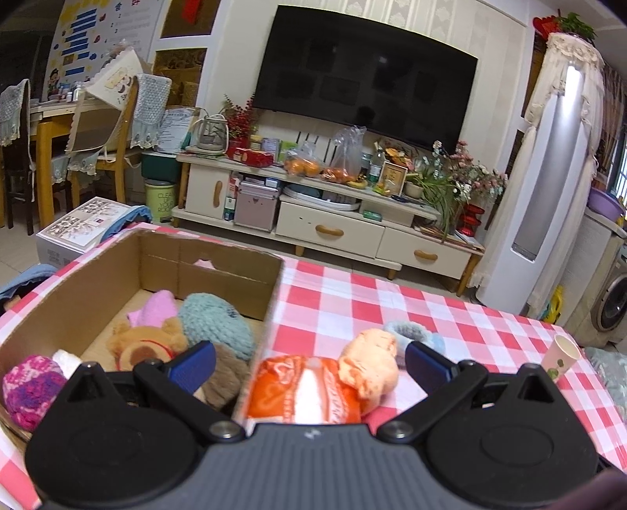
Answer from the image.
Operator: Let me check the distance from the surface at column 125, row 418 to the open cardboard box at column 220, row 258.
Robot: 31.8 cm
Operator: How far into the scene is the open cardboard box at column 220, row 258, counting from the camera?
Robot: 35.9 cm
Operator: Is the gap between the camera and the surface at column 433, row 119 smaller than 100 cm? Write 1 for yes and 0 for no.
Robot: 0
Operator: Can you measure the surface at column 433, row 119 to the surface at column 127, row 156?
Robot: 171.3 cm
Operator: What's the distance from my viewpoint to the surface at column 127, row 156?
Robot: 129.3 cm
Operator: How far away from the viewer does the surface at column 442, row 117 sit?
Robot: 134.9 cm
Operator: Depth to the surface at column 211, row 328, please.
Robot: 27.3 cm
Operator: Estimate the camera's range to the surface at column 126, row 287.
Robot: 34.1 cm
